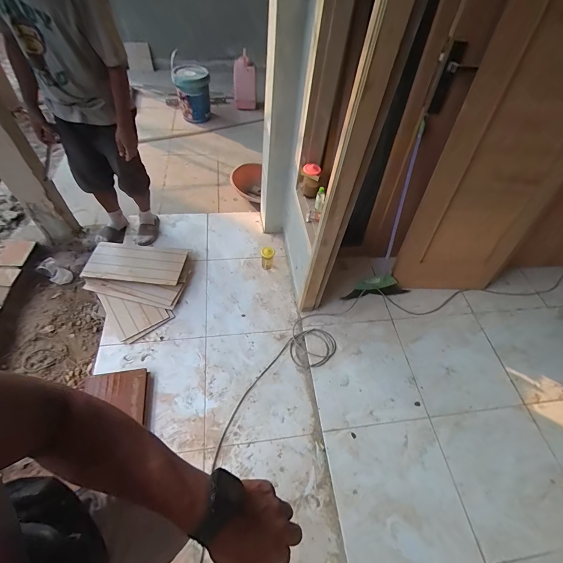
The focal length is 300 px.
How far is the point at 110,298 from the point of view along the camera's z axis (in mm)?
1507

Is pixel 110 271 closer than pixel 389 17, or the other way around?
pixel 389 17

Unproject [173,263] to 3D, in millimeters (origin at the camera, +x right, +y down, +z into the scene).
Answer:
(-588, -96, 1627)

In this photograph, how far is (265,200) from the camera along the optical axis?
1.93 m

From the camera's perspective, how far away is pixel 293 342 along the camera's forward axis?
1.51m

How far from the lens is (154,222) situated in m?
1.80

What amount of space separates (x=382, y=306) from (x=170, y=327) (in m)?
1.12

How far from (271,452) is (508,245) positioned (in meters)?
1.56

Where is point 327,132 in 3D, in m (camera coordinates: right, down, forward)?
(0.195, -0.631, 1.274)

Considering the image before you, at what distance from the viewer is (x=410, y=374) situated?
1444mm

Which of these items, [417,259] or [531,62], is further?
[417,259]

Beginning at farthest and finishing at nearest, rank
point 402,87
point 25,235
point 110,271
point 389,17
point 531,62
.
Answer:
point 25,235 → point 110,271 → point 402,87 → point 531,62 → point 389,17

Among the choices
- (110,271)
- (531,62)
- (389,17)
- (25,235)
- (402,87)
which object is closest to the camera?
(389,17)

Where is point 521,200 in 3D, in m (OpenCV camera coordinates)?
(1.109, -0.377, 1.388)

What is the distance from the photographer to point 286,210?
5.984ft

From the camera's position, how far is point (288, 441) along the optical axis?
1.26 m

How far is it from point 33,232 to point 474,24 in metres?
2.32

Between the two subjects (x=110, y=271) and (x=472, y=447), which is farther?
(x=110, y=271)

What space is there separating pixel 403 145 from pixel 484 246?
694mm

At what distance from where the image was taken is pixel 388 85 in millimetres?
735

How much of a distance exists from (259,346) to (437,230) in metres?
1.06

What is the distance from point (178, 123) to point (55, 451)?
2.66 meters

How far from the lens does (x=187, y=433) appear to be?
4.070 feet
